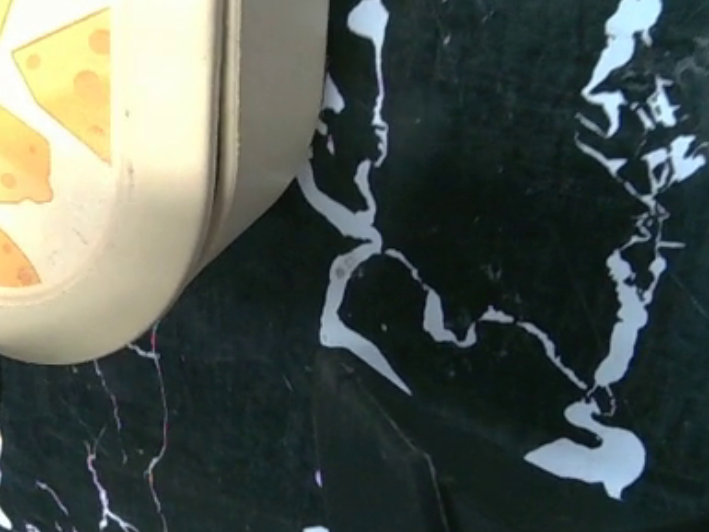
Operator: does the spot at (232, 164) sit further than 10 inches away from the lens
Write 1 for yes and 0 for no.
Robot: 0
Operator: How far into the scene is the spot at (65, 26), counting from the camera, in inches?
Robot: Approx. 4.1 inches.
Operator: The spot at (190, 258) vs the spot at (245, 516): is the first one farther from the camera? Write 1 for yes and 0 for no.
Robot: 0
